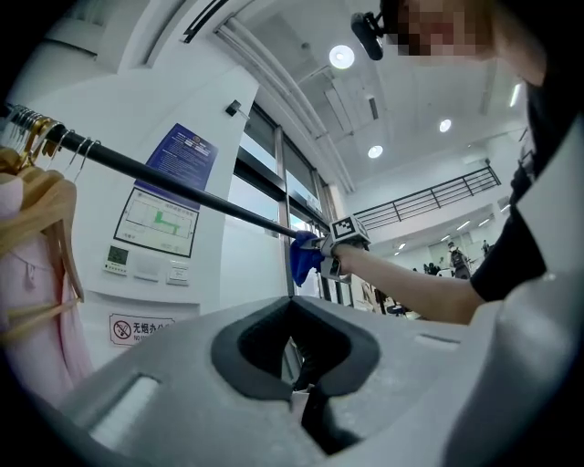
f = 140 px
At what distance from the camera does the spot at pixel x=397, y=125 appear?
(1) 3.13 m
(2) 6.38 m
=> 1
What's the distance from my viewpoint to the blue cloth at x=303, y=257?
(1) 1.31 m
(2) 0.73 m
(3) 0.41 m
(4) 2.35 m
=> 3
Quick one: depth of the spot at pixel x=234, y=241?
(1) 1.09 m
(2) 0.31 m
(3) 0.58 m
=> 1
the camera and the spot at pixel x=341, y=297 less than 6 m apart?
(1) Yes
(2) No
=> 1
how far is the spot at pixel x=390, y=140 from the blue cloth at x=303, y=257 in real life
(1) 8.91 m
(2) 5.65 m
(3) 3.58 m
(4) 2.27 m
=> 2
